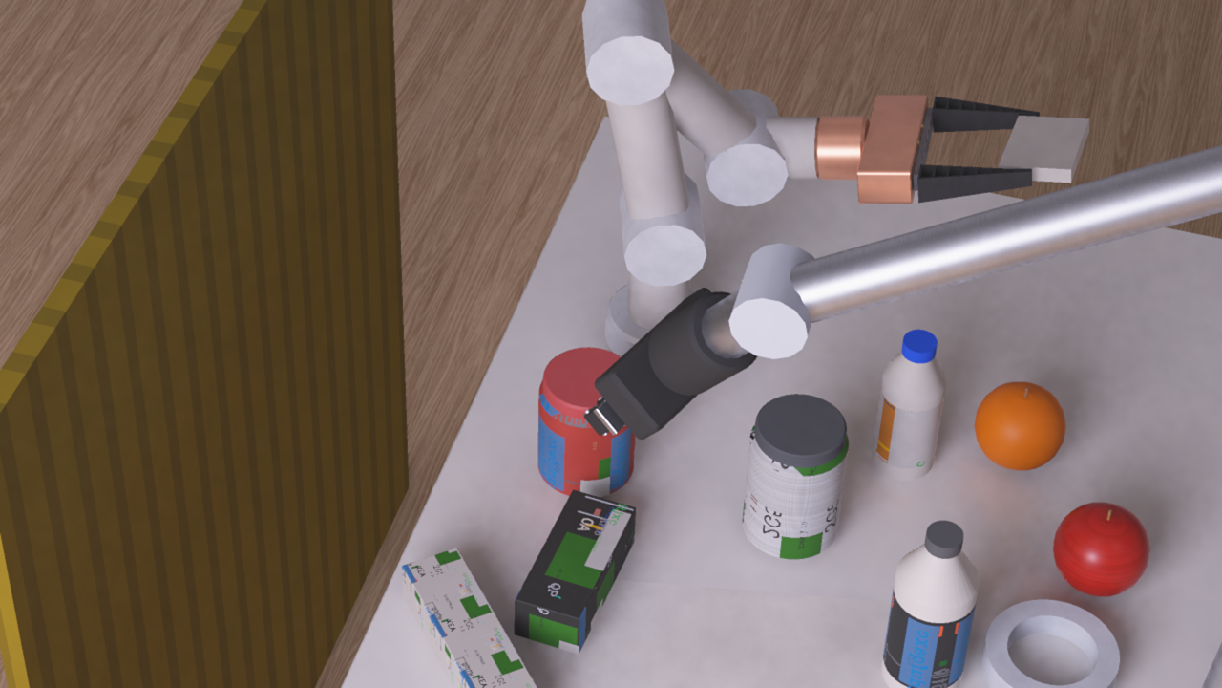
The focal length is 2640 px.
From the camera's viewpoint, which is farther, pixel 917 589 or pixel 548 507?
pixel 548 507

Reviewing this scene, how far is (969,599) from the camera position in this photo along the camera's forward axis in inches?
83.54

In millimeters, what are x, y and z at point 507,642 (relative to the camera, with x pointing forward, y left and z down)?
(2177, 85, 246)

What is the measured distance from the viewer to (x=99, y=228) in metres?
2.133

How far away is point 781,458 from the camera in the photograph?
222.5cm

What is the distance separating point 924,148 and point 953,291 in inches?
9.17

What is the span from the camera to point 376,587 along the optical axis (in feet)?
10.257

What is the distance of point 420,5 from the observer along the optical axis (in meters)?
3.973

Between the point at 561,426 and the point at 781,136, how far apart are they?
0.343 m

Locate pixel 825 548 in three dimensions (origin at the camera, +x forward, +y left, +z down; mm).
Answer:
(2307, -187, 178)

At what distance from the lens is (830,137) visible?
238.8 cm

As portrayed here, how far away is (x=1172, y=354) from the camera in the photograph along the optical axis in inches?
98.99

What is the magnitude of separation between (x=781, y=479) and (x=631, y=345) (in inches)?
11.03

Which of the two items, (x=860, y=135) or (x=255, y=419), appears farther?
(x=255, y=419)

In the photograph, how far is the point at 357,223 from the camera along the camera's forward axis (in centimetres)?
279.0

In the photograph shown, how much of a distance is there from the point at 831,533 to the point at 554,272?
436 mm

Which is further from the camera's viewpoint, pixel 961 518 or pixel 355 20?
pixel 355 20
